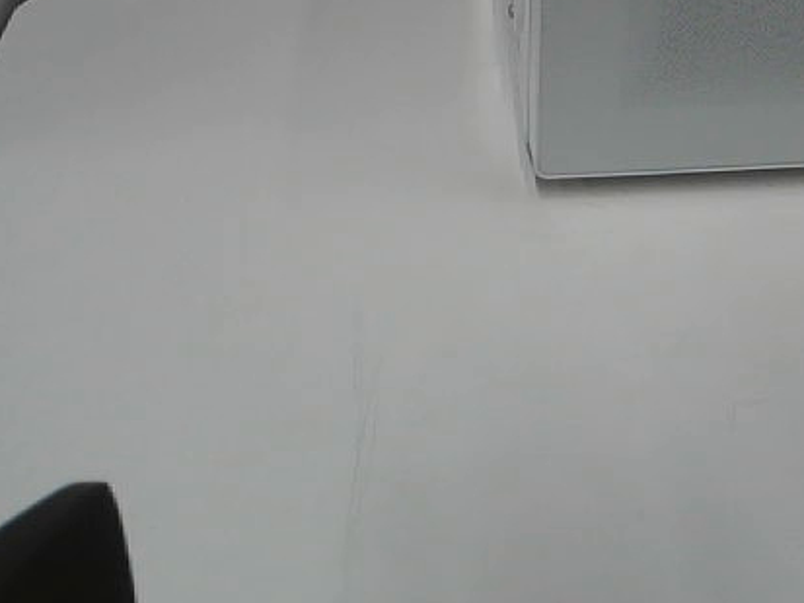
Measured at the fingertips, my distance to the microwave @ column 707, row 22 is 39 cm.
